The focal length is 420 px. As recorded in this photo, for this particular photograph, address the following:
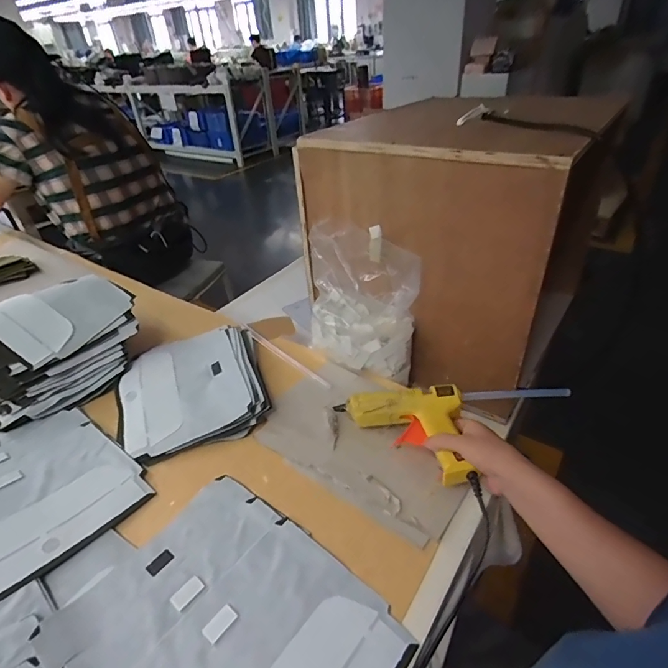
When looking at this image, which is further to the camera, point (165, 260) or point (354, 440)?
point (165, 260)

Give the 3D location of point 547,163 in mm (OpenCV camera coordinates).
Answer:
(237, -189, 462)

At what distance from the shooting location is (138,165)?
1.25 m

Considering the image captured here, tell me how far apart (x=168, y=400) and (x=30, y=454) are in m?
0.20

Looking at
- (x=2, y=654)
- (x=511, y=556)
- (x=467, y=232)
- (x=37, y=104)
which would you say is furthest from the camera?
(x=37, y=104)

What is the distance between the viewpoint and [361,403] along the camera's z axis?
24.05 inches

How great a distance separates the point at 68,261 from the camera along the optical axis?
1145mm

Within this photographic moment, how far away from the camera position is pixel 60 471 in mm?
572

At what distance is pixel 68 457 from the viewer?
594 mm

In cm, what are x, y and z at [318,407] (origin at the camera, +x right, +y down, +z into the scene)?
(-2.4, 11.3, 64.1)

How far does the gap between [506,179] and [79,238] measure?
48.80 inches

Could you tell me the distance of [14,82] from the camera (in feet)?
3.66

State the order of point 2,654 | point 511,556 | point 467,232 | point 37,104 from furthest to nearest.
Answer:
point 37,104
point 511,556
point 467,232
point 2,654

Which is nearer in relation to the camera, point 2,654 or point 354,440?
point 2,654

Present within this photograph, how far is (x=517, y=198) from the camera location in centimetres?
50.7

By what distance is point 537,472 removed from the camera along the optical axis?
0.46m

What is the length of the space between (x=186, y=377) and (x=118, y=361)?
0.14 m

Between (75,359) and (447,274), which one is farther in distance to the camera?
(75,359)

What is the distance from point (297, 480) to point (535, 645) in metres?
0.34

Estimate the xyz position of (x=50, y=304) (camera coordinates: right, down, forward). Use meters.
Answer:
(-0.477, -0.050, 0.697)

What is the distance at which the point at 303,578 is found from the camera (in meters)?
0.46

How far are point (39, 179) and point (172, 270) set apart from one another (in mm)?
438

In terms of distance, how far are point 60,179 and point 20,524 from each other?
3.251ft
